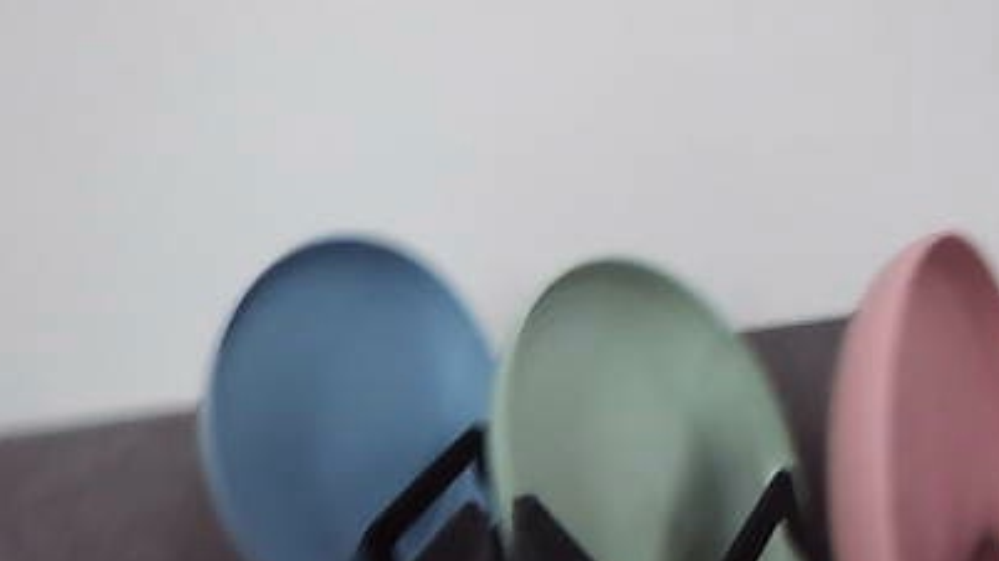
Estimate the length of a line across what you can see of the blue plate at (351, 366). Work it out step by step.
Actual size ≈ 18.1 cm
Opposite edges: (244, 557), (419, 262)
Apparent size = √((419 - 244)² + (557 - 262)²) = 343 px
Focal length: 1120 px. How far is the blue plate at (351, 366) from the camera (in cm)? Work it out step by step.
Distance = focal length × actual size / apparent size = 1120 × 18.1 / 343 = 59.1 cm
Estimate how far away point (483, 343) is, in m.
0.631
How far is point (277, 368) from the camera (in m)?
0.559
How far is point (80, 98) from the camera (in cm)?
79.9
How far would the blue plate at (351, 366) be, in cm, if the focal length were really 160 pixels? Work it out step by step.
Distance = focal length × actual size / apparent size = 160 × 18.1 / 343 = 8.4 cm
